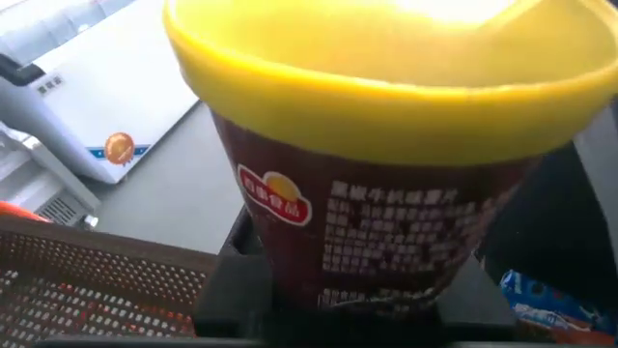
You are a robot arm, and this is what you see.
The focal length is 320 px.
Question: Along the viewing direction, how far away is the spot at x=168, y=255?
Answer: 288 millimeters

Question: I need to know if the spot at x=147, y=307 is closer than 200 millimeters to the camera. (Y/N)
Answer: N

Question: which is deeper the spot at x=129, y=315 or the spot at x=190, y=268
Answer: The spot at x=129, y=315

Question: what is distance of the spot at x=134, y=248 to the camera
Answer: 293 millimeters

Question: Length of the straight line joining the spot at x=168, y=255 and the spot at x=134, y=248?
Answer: 35 millimeters

